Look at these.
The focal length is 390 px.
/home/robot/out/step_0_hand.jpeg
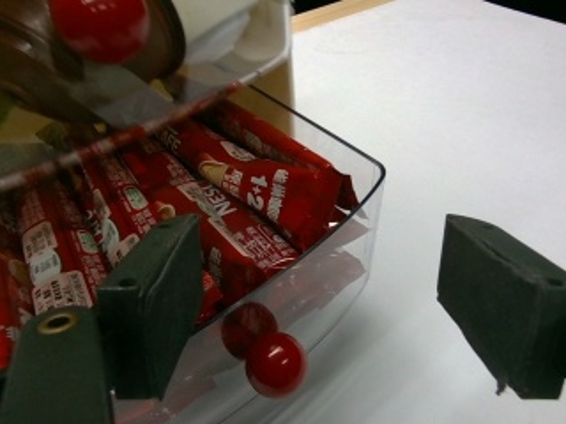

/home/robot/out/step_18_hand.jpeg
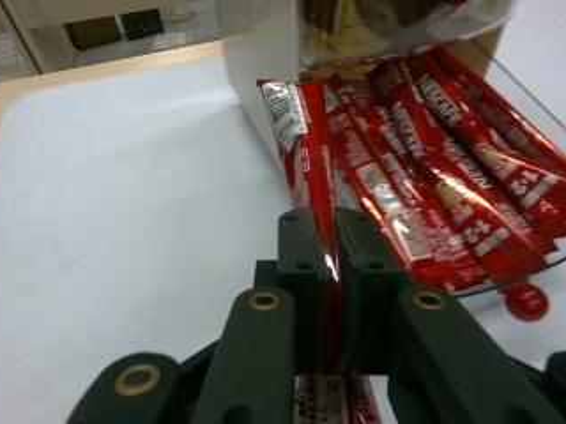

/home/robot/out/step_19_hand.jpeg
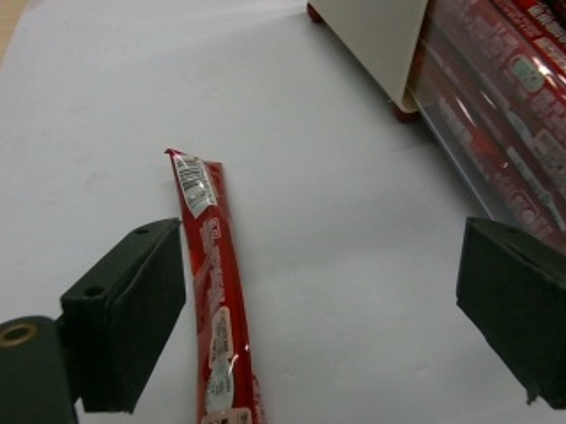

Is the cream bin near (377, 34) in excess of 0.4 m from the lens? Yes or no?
no
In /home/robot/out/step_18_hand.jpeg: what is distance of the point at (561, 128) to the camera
roughly 0.303 m
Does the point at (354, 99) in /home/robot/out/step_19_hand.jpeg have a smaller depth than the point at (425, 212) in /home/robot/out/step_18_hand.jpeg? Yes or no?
no
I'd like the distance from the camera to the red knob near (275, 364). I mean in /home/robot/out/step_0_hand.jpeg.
roughly 0.103 m
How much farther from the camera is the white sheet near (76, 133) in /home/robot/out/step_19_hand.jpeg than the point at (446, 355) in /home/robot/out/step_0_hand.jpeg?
0.047 m
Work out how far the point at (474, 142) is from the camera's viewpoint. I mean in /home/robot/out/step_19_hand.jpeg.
roughly 0.143 m
